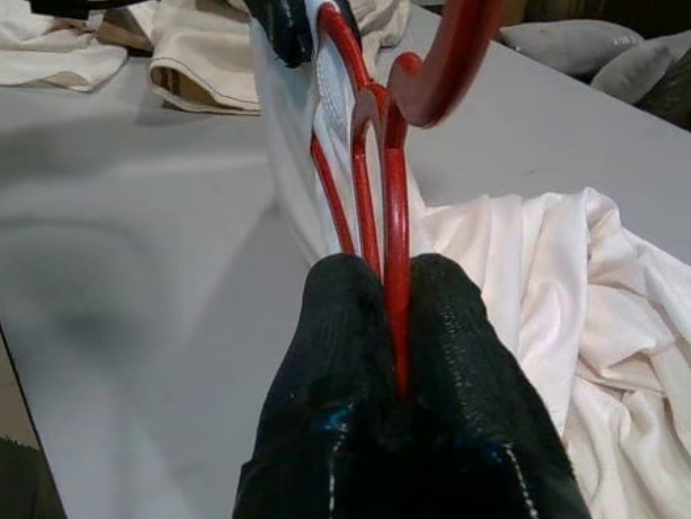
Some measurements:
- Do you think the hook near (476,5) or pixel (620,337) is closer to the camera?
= hook near (476,5)
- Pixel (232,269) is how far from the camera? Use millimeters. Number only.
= 340
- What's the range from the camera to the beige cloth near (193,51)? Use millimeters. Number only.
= 518
